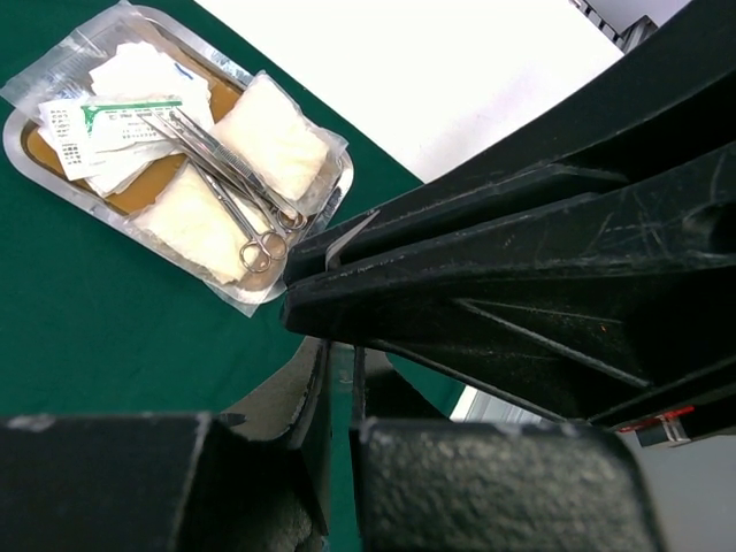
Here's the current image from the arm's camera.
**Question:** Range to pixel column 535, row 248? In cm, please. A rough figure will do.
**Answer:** 8 cm

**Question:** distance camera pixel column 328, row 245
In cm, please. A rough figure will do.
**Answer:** 10 cm

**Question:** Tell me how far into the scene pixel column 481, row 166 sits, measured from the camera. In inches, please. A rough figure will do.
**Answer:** 4 in

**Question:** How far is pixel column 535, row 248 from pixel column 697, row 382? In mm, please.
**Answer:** 48 mm

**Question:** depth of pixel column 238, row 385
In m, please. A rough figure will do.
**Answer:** 0.39 m

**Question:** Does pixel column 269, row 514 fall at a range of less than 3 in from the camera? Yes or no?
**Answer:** yes

